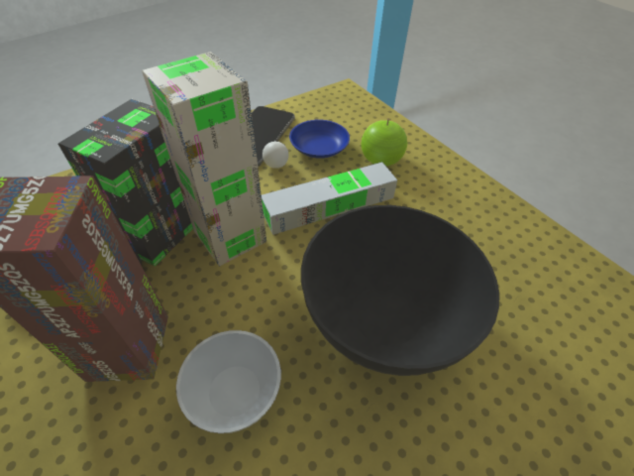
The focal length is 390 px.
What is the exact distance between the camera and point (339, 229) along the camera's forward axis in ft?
1.44

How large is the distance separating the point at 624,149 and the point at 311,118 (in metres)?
2.34

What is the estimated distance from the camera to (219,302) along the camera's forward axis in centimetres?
44.9

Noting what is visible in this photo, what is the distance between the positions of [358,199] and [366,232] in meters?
0.09

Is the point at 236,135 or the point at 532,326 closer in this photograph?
the point at 236,135

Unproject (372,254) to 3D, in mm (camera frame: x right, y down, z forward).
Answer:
(67, 20, 468)

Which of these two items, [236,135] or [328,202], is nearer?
[236,135]

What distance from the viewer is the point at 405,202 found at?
0.56 metres

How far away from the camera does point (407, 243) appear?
1.515 feet

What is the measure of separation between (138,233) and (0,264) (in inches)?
7.57

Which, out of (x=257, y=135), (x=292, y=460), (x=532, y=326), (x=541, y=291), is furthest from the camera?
(x=257, y=135)

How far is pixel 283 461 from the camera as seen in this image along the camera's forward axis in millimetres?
345

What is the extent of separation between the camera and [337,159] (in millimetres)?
625

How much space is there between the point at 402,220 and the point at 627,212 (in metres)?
2.01

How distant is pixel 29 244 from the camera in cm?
23.9

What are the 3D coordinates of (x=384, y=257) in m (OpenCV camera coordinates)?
(0.081, 0.023, 0.470)

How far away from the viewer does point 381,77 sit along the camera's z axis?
6.900 ft
